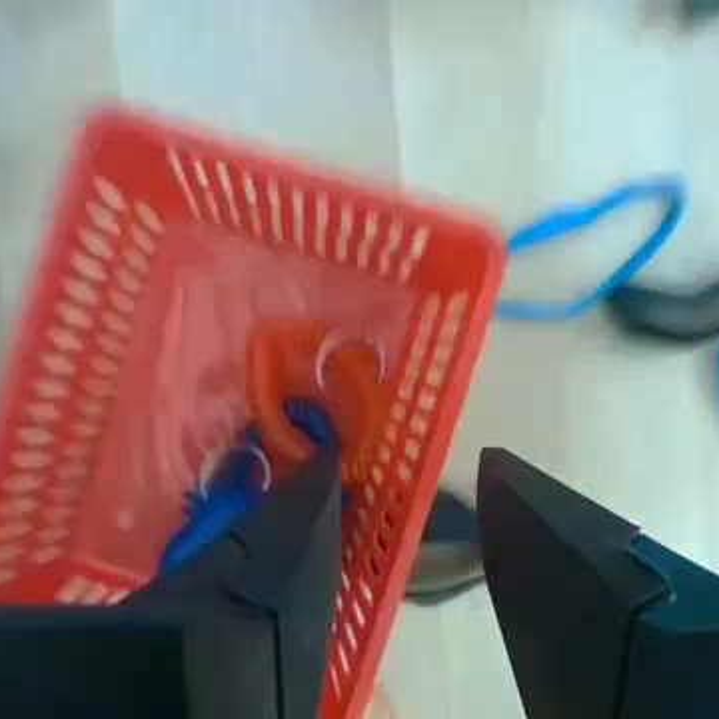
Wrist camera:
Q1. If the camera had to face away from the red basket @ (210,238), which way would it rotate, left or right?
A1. right

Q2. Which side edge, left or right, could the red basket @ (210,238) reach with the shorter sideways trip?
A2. left

